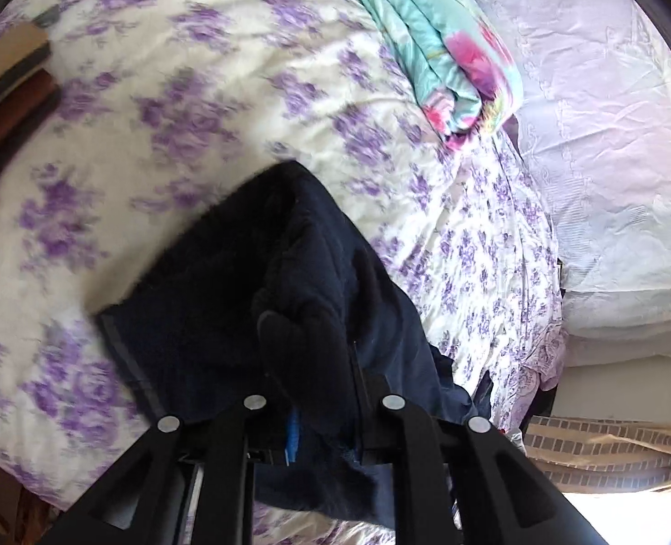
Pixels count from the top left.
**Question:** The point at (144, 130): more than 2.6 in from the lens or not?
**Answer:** yes

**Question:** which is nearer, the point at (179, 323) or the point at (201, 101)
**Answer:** the point at (179, 323)

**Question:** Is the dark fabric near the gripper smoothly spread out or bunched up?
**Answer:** Partly bunched up.

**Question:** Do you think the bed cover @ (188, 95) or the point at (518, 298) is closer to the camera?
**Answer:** the bed cover @ (188, 95)

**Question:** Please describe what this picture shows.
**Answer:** A pair of black gripper jaws is positioned at a dark piece of fabric lying on a white sheet with purple flowers, with a turquoise and pink floral cloth and a white covering nearby.

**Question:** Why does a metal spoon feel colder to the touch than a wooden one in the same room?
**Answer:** Metal conducts heat away from the skin more quickly than wood does.

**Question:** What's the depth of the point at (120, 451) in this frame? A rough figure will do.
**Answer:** 4 in

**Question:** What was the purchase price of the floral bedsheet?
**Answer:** The price of the bedsheet cannot be determined from the photo.

